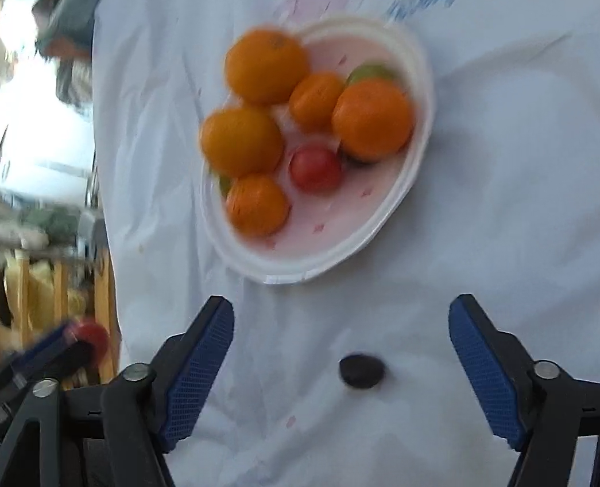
Does the photo show a small dark round fruit? Return a boolean.
true

Check: the point at (266,413) nearer than 40 centimetres to camera? Return a boolean.
true

